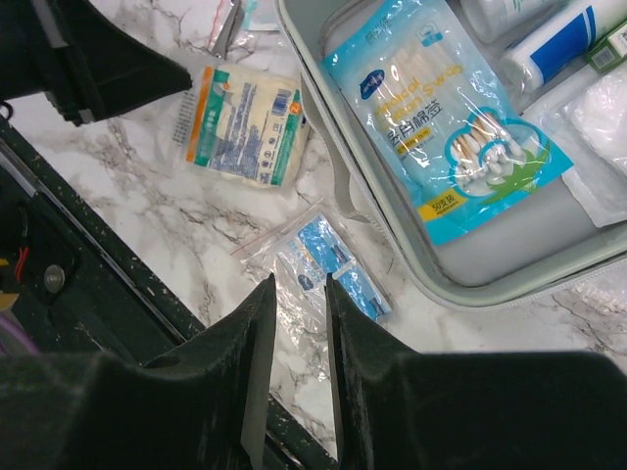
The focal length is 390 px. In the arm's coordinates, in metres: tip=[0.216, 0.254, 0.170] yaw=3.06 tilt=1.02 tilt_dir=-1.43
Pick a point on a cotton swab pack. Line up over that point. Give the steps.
Cotton swab pack: pixel (429, 102)
Going straight down, the gripper lands at: (377, 282)
Offset right in the image ≈ 0.046 m
Offset up in the image ≈ 0.121 m
Image right, in the arm's axes = (cos(yaw), sin(yaw)) = (cos(3.06), sin(3.06)) = (-0.997, 0.082)
Image up, in the arm's axes = (-sin(yaw), cos(yaw)) = (-0.082, -0.997)
Move = offset right * image right + offset up * image up = 0.046 * (-0.997, 0.082) + 0.121 * (-0.082, -0.997) = (-0.056, -0.117) m
New position = tip + move = (0.216, 0.254) + (-0.056, -0.117) = (0.160, 0.137) m
Distance to move = sqrt((-0.056)^2 + (-0.117)^2) = 0.130 m
Already lined up (within 0.02 m)? 0.130 >= 0.02, so no
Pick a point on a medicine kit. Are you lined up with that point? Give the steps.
Medicine kit: pixel (510, 239)
Going straight down, the gripper lands at: (377, 282)
Offset right in the image ≈ 0.092 m
Offset up in the image ≈ 0.028 m
Image right, in the arm's axes = (cos(yaw), sin(yaw)) = (cos(3.06), sin(3.06)) = (-0.997, 0.082)
Image up, in the arm's axes = (-sin(yaw), cos(yaw)) = (-0.082, -0.997)
Move = offset right * image right + offset up * image up = 0.092 * (-0.997, 0.082) + 0.028 * (-0.082, -0.997) = (-0.094, -0.020) m
New position = tip + move = (0.216, 0.254) + (-0.094, -0.020) = (0.122, 0.234) m
Distance to move = sqrt((-0.094)^2 + (-0.020)^2) = 0.096 m
Lined up (within 0.02 m)? 0.096 >= 0.02, so no
